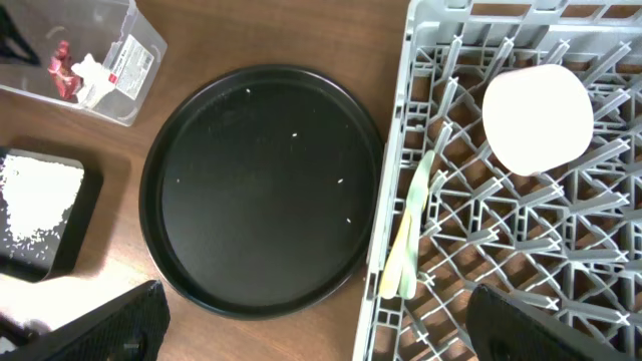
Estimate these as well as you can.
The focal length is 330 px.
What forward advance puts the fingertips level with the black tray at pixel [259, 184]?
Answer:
35.2 centimeters
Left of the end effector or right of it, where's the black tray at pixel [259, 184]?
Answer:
Left
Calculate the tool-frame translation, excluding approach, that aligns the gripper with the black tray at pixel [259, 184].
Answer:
Left 8.7 centimeters, down 13.0 centimeters
